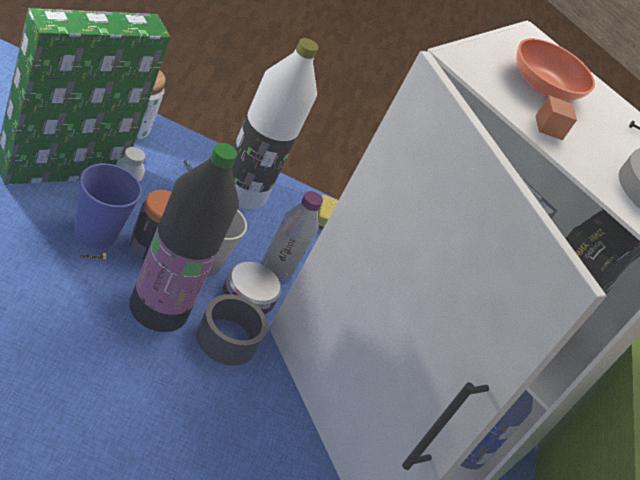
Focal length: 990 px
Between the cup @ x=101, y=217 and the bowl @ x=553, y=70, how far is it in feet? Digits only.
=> 2
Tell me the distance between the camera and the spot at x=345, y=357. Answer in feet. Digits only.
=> 4
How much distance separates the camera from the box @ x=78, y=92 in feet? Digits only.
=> 5
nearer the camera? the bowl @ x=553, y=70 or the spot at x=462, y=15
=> bowl @ x=553, y=70
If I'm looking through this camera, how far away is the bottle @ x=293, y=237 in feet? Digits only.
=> 5
